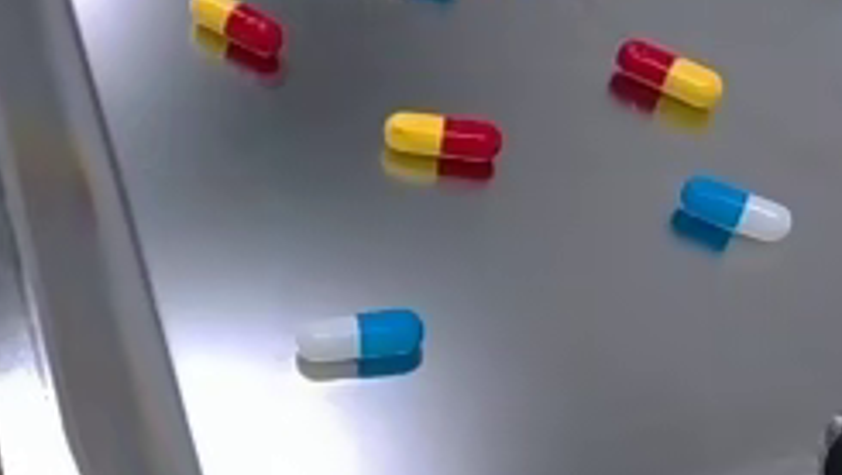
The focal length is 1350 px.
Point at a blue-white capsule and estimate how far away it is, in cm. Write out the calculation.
Location: (372, 339)
Edges: (300, 337), (421, 337)
Size in pixels = 421 - 300 = 121 px
Actual size: about 1.9 cm
Depth = focal length * actual size / size in pixels = 1350 * 1.9 / 121 = 21.2 cm
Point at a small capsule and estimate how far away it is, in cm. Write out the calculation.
Location: (723, 204)
Edges: (682, 190), (788, 230)
Size in pixels = sqrt((788 - 682)^2 + (230 - 190)^2) = 113 px
Actual size: about 1.9 cm
Depth = focal length * actual size / size in pixels = 1350 * 1.9 / 113 = 22.7 cm
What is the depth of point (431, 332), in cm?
22.1
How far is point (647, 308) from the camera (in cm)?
22.4
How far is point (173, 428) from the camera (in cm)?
20.9
